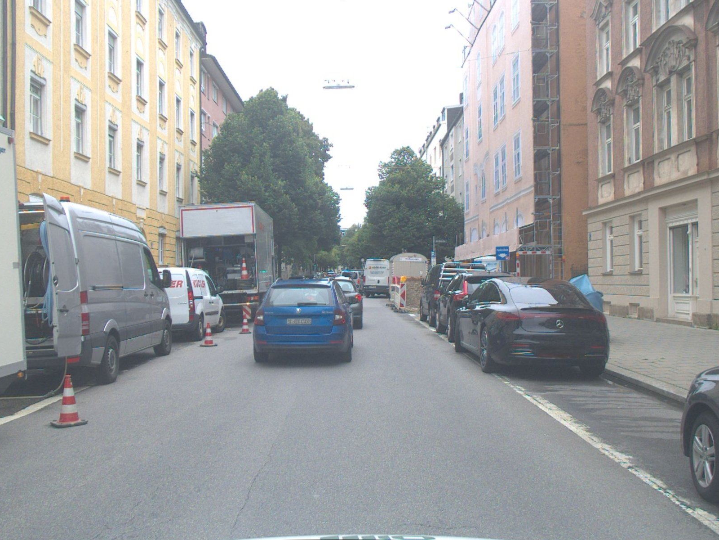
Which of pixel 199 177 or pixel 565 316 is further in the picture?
pixel 199 177

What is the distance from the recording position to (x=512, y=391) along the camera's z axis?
9.87 m

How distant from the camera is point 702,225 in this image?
19.3 m

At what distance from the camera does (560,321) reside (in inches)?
434

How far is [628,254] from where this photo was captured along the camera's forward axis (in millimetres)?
24622

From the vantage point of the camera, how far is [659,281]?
72.4 ft

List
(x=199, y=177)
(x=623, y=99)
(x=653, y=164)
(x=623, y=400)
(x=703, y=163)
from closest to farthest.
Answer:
(x=623, y=400) < (x=703, y=163) < (x=653, y=164) < (x=623, y=99) < (x=199, y=177)

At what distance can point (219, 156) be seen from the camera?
42677 millimetres

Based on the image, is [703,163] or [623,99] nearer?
[703,163]

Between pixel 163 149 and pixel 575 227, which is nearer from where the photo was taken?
pixel 575 227

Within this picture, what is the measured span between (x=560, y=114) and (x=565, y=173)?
2.51m

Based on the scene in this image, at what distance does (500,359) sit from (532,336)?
0.70 m

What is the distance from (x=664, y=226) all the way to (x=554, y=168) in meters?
12.0

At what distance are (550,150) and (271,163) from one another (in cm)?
1648

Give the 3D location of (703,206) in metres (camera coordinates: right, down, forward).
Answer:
(8.98, -1.59, 19.24)

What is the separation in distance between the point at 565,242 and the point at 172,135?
21.9 m

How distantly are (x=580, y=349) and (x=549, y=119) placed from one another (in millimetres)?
25188

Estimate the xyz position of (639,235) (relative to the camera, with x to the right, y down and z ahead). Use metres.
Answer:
(9.24, -1.09, 24.25)

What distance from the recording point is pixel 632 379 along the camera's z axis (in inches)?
443

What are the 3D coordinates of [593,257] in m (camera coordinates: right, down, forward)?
(9.00, -0.47, 28.16)

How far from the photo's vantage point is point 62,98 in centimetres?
2512

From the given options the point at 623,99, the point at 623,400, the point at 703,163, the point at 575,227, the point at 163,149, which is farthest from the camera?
the point at 163,149

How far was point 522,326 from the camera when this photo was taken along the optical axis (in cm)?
1106
